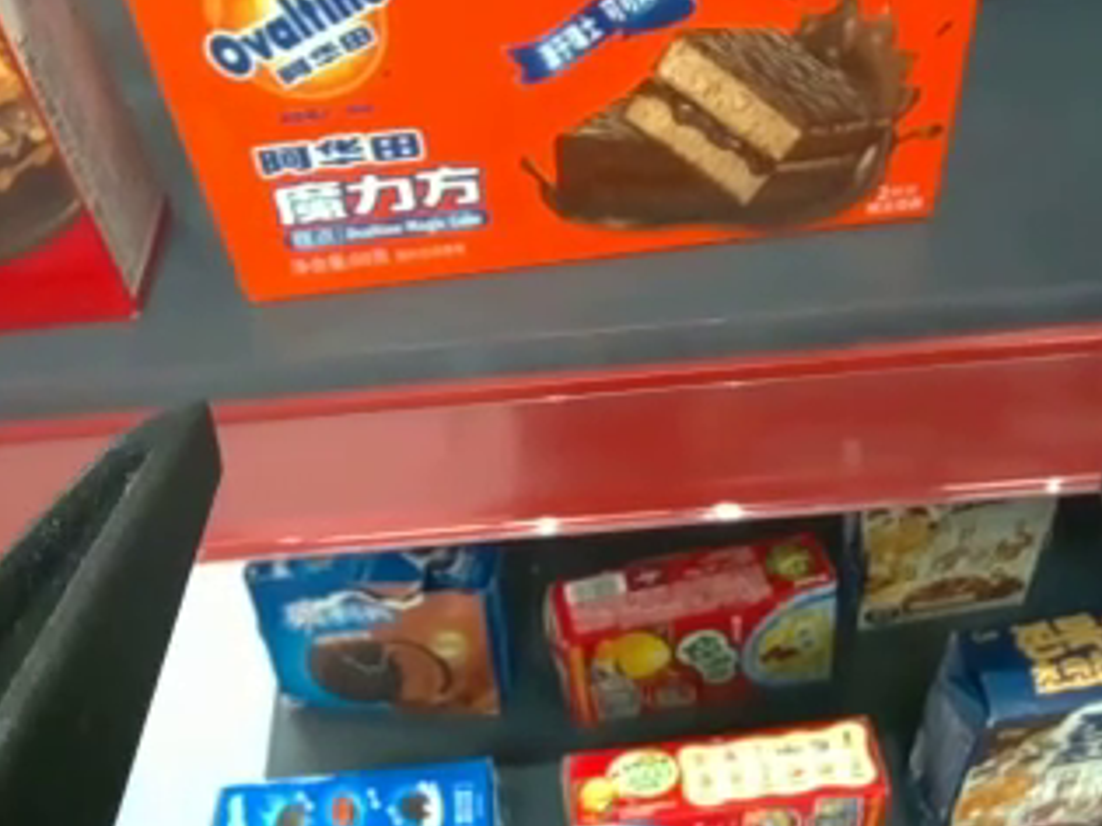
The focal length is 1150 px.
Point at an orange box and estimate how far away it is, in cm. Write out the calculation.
Position in the image: (512, 71)
Endpoints: (162, 87), (956, 87)
Size in the image = 956 - 162 = 794 px
Physical size: about 14.7 cm
Depth = focal length * physical size / size in the image = 1150 * 14.7 / 794 = 21.3 cm
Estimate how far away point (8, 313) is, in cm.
22.5
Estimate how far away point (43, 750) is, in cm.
8.6
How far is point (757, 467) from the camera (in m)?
0.226
